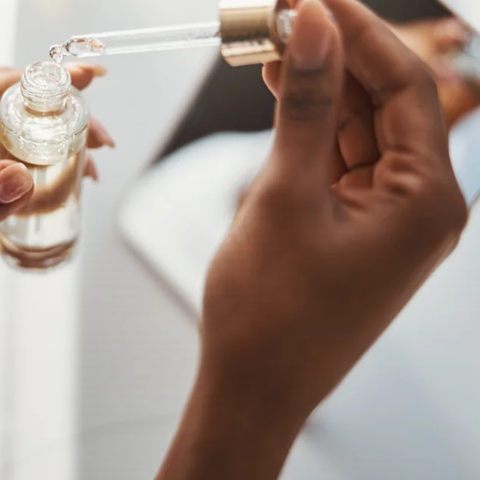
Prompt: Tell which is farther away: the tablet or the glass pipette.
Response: The tablet.

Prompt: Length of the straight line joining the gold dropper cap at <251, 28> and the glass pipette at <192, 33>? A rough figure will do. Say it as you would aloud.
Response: Three centimetres.

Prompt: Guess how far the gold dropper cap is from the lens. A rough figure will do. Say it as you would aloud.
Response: Forty-four centimetres.

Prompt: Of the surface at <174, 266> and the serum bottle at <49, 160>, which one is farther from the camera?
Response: The surface at <174, 266>.

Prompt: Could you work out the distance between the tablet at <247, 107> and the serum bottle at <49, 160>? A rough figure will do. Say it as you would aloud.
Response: Fourteen centimetres.

